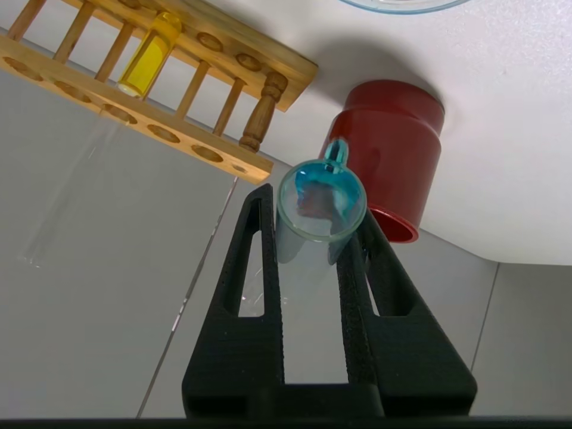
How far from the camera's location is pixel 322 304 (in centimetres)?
48.9

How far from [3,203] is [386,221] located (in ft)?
1.24

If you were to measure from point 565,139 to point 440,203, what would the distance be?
0.604 ft

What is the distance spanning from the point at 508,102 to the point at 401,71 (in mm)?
66

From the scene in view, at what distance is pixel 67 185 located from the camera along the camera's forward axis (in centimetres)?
40.2

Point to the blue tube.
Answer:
(320,205)

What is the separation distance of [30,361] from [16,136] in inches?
9.19

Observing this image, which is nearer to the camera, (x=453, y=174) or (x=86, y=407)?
(x=453, y=174)

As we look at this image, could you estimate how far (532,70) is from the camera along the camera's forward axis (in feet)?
0.67

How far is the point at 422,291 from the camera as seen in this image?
21.30 inches

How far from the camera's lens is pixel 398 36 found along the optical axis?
0.21 m

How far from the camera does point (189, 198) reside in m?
0.44

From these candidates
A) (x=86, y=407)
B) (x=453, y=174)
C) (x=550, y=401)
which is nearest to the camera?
(x=453, y=174)

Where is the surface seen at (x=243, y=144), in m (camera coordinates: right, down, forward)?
(-0.028, -0.046, 0.252)

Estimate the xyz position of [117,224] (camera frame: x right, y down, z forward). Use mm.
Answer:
(-186, 11, 416)

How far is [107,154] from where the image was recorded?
418mm

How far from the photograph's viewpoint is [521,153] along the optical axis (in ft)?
0.92

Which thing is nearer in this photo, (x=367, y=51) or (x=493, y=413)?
(x=367, y=51)
